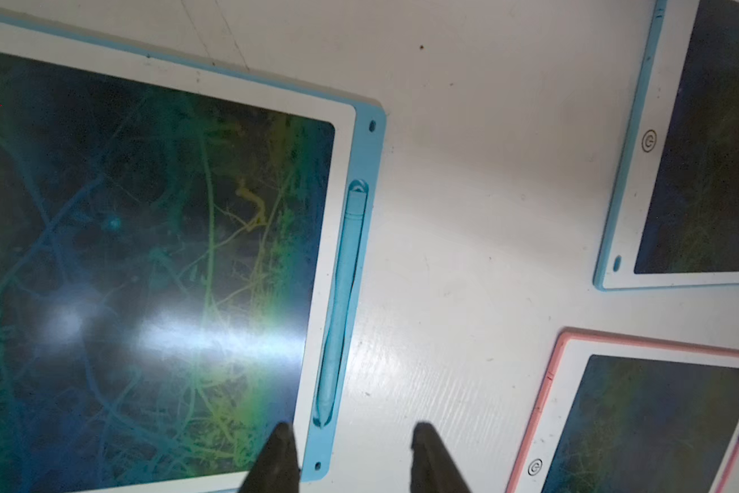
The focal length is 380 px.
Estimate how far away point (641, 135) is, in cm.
25.0
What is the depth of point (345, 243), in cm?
19.2
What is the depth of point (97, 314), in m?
0.158
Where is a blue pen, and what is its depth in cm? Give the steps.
Location: (359, 190)
Edge pixels: (321, 425), (359, 180)
Span in the image = √((359 - 321)² + (425 - 180)²) = 248 px
Real span ≈ 12.8 cm
Depth = focal length × real span / span in the image = 380 × 12.8 / 248 = 19.6 cm
